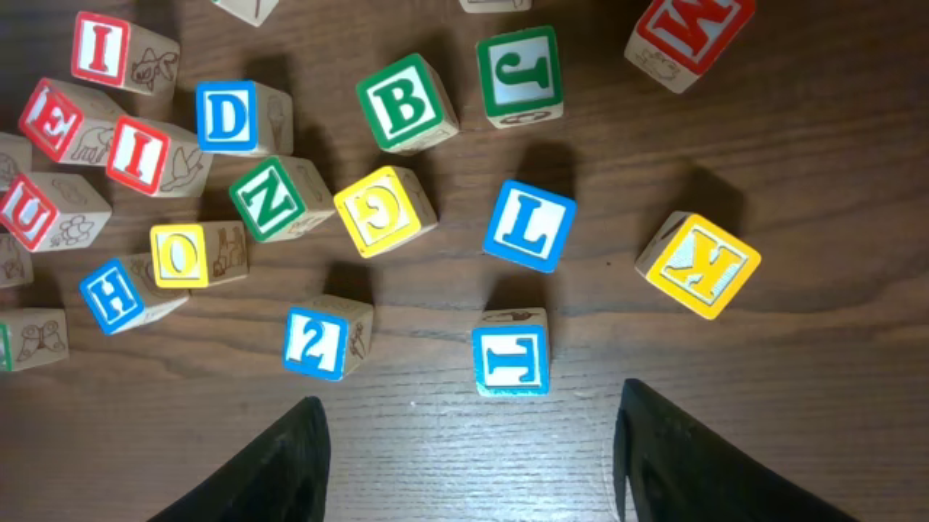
If you scanned the image starting at its left edge, which would you reach last, the yellow cube at pixel (382, 205) or the blue-lettered cube at pixel (533, 212)? the blue-lettered cube
If the blue-lettered cube at pixel (533, 212) were spun around to face directly away from the yellow cube at pixel (382, 205), which side of the picture would it be facing, left or right? right
